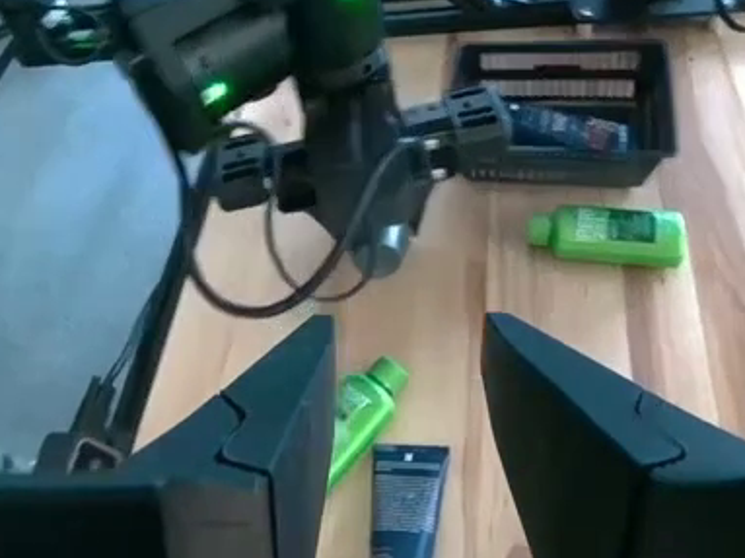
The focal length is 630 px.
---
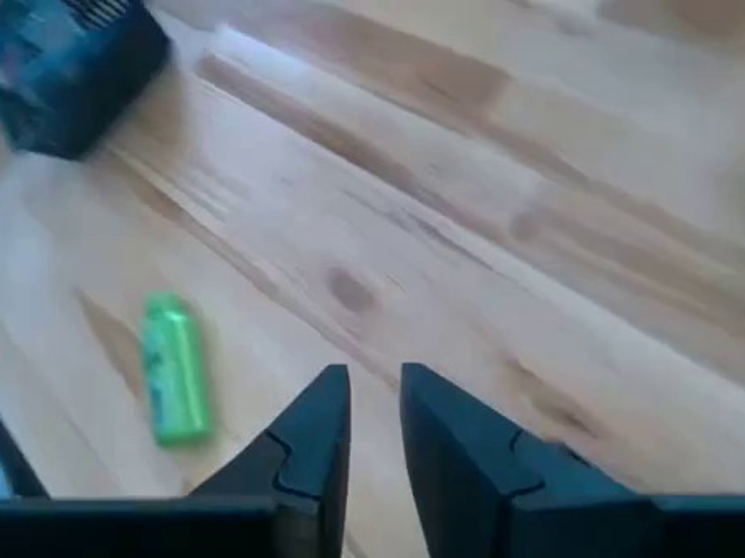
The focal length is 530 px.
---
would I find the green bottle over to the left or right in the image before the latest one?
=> right
